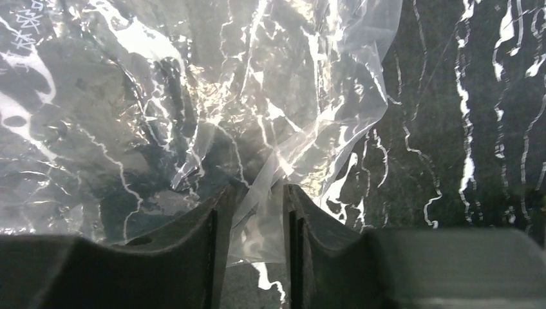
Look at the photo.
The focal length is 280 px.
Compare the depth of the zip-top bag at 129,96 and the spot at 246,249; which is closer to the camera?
zip-top bag at 129,96
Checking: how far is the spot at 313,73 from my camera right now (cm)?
15.8
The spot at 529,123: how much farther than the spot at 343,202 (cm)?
5.2
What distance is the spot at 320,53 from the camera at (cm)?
15.7
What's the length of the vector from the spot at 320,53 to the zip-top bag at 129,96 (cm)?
10.3
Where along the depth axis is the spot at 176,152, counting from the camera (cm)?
14.1
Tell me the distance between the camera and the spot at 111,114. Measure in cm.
12.7
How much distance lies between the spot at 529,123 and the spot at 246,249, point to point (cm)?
25.8
